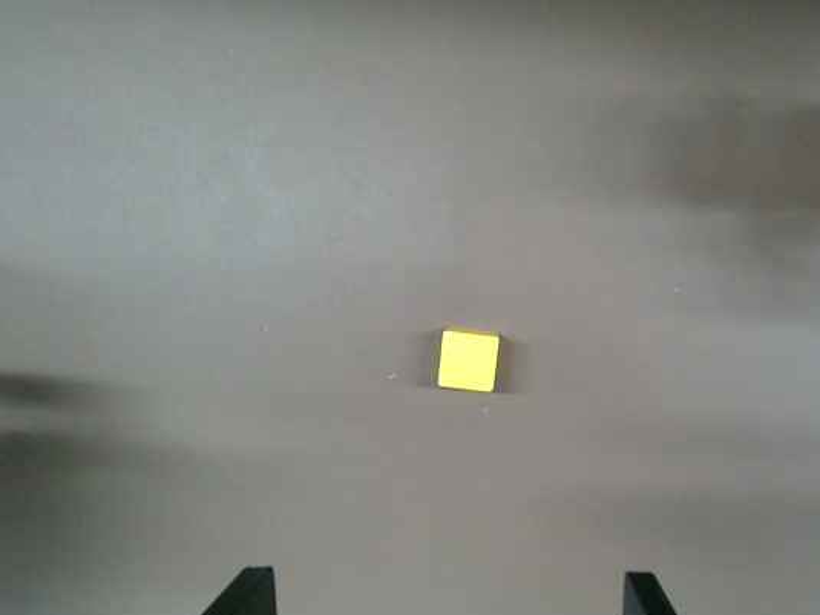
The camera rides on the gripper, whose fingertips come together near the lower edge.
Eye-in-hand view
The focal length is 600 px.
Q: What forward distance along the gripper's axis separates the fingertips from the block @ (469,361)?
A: 366 millimetres.
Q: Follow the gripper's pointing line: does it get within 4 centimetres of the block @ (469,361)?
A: Yes.
